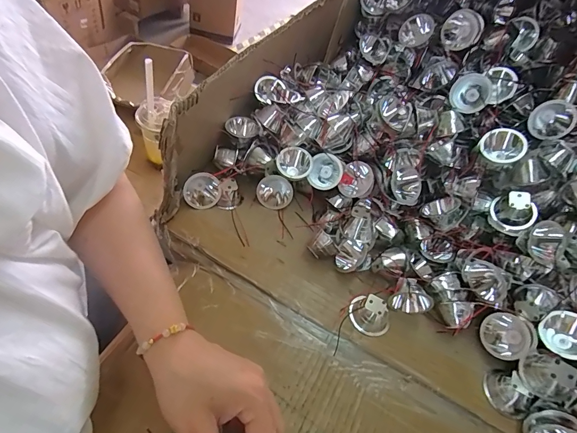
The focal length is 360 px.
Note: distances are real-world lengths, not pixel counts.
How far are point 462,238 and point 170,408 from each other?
338 millimetres

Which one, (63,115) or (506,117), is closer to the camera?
(63,115)

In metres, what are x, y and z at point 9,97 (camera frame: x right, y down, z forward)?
(-0.140, -0.060, 0.172)

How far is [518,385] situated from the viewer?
0.332 metres

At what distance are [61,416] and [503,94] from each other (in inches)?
20.39

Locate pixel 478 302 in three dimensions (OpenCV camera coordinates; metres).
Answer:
(0.186, 0.085, 0.367)

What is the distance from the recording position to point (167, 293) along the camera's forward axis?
0.928 ft

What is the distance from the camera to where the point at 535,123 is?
41.7cm

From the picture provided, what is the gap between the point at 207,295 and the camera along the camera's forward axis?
0.371 m

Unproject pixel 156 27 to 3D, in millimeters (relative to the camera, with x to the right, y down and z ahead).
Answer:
(-637, -901, 1688)

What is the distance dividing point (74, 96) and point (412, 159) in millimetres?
330

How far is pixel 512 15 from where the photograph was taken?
1.439 ft

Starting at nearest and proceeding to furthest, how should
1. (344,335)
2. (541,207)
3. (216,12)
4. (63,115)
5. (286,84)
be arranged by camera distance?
(63,115), (344,335), (541,207), (286,84), (216,12)

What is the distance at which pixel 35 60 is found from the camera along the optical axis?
209 mm

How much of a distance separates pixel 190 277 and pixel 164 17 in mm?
1745

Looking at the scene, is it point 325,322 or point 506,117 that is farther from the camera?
point 506,117

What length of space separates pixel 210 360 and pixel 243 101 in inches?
12.16

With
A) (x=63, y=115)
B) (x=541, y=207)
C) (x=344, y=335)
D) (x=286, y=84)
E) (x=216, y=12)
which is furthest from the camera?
(x=216, y=12)

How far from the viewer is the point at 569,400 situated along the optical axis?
1.056ft

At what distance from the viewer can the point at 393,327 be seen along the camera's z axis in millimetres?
376

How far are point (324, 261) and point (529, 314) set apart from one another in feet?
0.651

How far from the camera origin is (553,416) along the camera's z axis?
0.316 m

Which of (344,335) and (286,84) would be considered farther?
(286,84)
